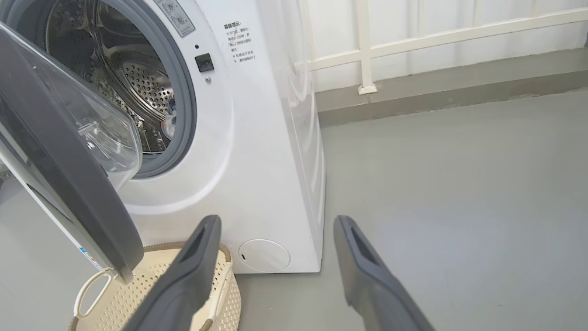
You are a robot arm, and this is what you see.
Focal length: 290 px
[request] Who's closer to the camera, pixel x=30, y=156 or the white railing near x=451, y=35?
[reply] Pixel x=30, y=156.
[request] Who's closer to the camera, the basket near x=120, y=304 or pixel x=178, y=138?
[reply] Pixel x=178, y=138.
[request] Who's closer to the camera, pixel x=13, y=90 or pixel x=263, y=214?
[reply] Pixel x=13, y=90.
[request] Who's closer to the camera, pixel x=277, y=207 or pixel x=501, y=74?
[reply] Pixel x=277, y=207.
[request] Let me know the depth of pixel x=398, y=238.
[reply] Approximately 64.3 cm.
